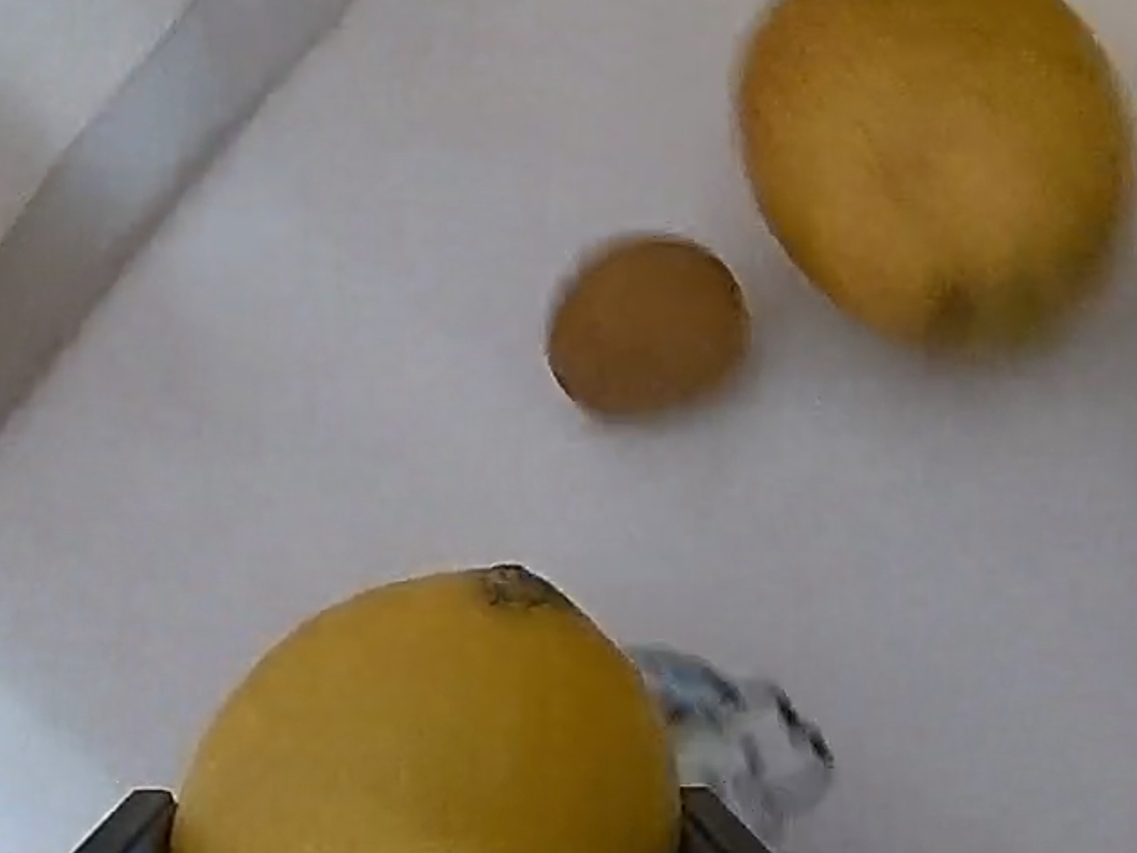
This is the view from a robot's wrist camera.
Operator: Ranked by vertical place in the image, with rank 1 nearest the top edge, which of the lemon or the small brown fruit at (650,321) has the lower-numbered rank? Format: JSON
Robot: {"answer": "the small brown fruit"}
Operator: Rotate this picture by 180°. Which side is the lemon on relative to the small brown fruit at (650,321), right or left? Format: JSON
Robot: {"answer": "right"}
Operator: If you widened the canvas to add room next to the lemon on the side away from the small brown fruit at (650,321), which edge would you extend, left or right? Format: JSON
Robot: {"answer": "left"}
Operator: Someone ordered these by distance from the lens, farthest first: the small brown fruit at (650,321), then the lemon. Is that wrong or correct? Format: JSON
Robot: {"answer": "correct"}
